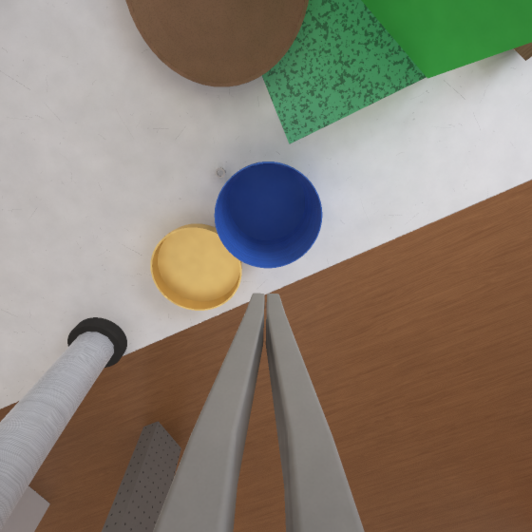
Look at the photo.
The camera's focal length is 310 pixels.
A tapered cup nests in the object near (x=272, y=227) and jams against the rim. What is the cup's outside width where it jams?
4.9 inches.
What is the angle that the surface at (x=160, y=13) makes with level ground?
1°.
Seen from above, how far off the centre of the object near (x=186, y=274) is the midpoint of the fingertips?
5.7 inches.
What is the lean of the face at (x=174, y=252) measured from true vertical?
90°.
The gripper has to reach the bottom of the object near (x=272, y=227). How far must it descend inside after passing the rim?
3.3 inches.
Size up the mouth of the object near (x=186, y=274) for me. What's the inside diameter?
5.0 inches.
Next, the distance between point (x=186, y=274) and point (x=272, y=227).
5.9 inches.
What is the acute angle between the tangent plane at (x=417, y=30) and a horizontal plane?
90°.
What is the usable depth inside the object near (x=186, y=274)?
0.9 inches.
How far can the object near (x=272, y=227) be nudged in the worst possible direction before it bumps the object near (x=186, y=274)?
0.6 inches.
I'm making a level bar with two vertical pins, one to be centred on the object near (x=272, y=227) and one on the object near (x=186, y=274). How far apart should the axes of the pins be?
5.5 inches.
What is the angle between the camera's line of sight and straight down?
23°.
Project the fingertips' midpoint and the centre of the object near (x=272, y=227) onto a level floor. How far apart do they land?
0.6 inches.
